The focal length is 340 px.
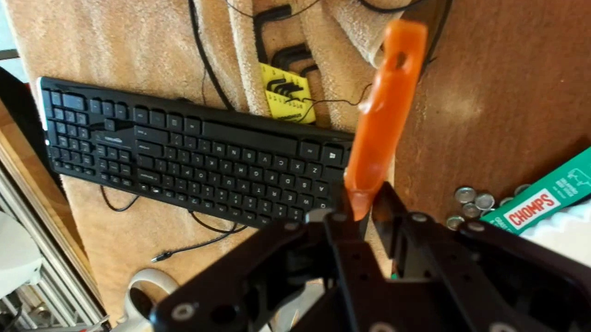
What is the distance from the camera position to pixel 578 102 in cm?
30.6

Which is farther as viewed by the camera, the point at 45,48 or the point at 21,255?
the point at 21,255

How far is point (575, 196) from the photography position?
31.2 centimetres

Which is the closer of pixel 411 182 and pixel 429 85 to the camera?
pixel 429 85

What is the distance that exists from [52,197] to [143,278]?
0.841 feet

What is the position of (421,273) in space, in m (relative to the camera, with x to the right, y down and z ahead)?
(0.039, 0.034, 0.107)

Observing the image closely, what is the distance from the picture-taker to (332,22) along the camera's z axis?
32.6cm

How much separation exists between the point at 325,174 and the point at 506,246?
244 mm

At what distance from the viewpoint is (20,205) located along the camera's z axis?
1.920ft

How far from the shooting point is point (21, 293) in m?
0.700

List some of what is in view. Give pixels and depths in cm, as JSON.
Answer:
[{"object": "orange handle", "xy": [390, 97], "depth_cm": 12.0}]

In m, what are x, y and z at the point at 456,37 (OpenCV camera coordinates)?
(0.145, -0.119, 0.309)

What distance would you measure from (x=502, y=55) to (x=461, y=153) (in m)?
0.099

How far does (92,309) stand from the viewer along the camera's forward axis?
2.146ft

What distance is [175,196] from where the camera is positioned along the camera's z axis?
428 mm

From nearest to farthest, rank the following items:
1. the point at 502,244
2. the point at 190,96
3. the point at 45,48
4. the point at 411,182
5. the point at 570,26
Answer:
1. the point at 502,244
2. the point at 570,26
3. the point at 411,182
4. the point at 190,96
5. the point at 45,48

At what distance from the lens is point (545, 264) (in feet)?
0.327

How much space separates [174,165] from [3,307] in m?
0.593
